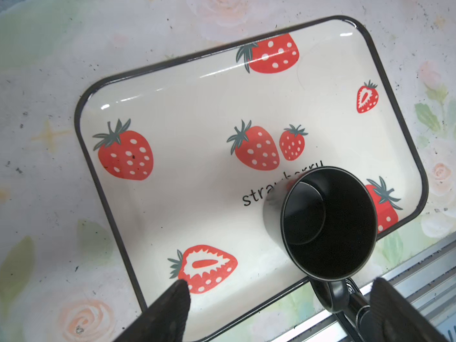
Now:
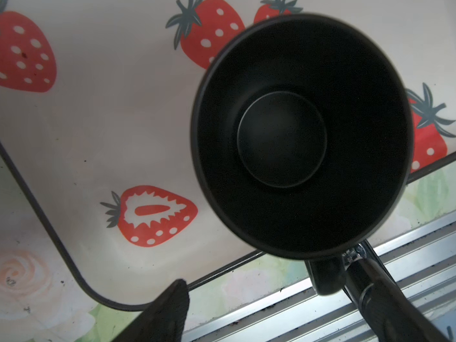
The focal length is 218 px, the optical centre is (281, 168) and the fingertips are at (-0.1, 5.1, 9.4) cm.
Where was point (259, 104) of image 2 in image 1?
[284, 191]
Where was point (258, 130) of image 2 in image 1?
[283, 208]
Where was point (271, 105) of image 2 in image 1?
[291, 191]
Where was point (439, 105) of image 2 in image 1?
[390, 189]
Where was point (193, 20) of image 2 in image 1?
[244, 138]
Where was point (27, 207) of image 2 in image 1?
[110, 263]
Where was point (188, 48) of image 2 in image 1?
[239, 154]
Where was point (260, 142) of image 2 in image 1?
[285, 215]
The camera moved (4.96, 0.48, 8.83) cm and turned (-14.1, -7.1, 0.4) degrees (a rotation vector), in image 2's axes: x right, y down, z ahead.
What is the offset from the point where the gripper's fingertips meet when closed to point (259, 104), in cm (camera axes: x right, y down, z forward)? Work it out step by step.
Same point in image 1: (284, 191)
Lens distortion: small
Corrected for the turn = (284, 191) rotated by (14.1, 7.1, -0.4) degrees = (311, 137)
Disparity in x = 311 - 259 = 52 px
Pixels from centre = 311 - 281 = 30 px
Depth = (focal length * move right - pixels from centre * move ahead) / disparity = (218 * 4.96 - 30 * 8.83) / 52 = (1081.28 - 264.9) / 52 = 816.38 / 52 = 15.7 cm
Right of the camera ~ -1.6 cm
Down from the camera ~ -4.3 cm
From the fingertips = (right, down, depth) - fingertips = (-1.6, -4.3, 15.7) - (-0.1, 5.1, 9.4) = (-1.5, -9.4, 6.3) cm
Would the fingertips close on that exact spot? no
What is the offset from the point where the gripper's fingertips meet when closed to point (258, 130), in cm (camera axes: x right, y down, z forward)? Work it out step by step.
Same point in image 1: (283, 208)
Lens distortion: small
Corrected for the turn = (283, 208) rotated by (14.1, 7.1, -0.4) degrees = (310, 154)
Disparity in x = 310 - 258 = 52 px
Pixels from centre = 310 - 281 = 29 px
Depth = (focal length * move right - pixels from centre * move ahead) / disparity = (218 * 4.96 - 29 * 8.83) / 52 = (1081.28 - 256.07) / 52 = 825.21 / 52 = 15.9 cm
Right of the camera ~ -1.7 cm
Down from the camera ~ -2.6 cm
From the fingertips = (right, down, depth) - fingertips = (-1.7, -2.6, 15.9) - (-0.1, 5.1, 9.4) = (-1.6, -7.7, 6.5) cm
Would the fingertips close on that exact spot? no
